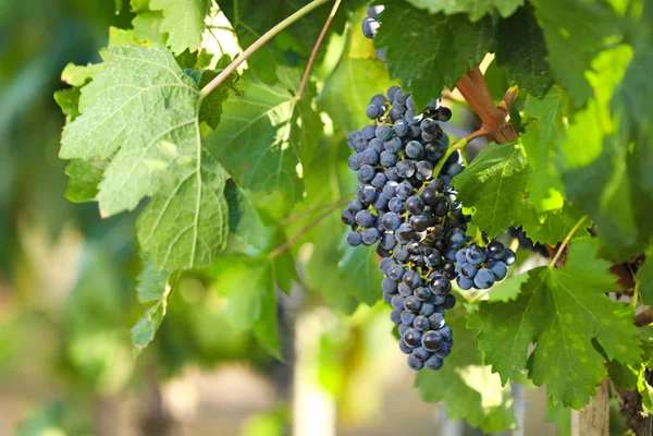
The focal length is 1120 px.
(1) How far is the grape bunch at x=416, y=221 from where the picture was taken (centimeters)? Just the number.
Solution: 71.9
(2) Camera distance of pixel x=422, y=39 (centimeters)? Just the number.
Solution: 67.0
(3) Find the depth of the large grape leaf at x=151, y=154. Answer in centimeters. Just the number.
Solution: 69.8
